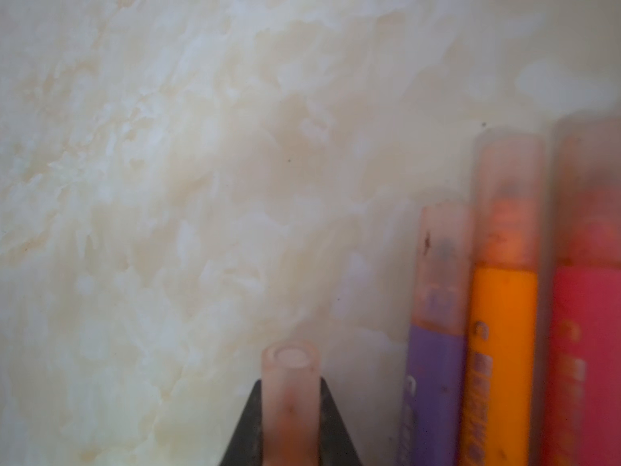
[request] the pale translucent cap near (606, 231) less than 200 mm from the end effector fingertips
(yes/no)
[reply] Yes
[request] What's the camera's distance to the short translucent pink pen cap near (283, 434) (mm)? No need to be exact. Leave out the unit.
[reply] 74
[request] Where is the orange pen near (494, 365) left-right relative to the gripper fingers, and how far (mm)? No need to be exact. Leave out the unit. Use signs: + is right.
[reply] +56
